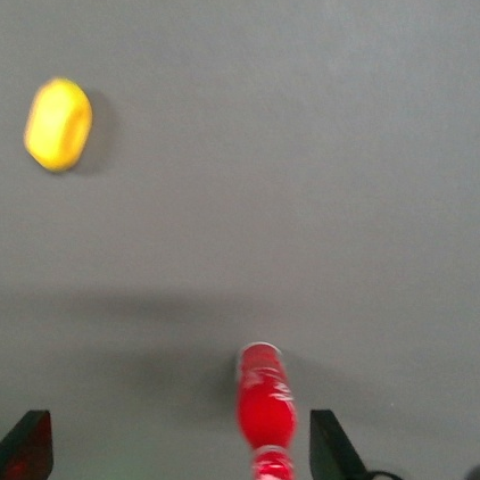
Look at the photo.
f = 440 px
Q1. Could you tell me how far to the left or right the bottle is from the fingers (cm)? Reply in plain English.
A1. 6.0 centimetres to the right to line up with the bottle.

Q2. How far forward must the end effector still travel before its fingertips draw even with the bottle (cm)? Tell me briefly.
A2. 18.0 centimetres from the fingertips.

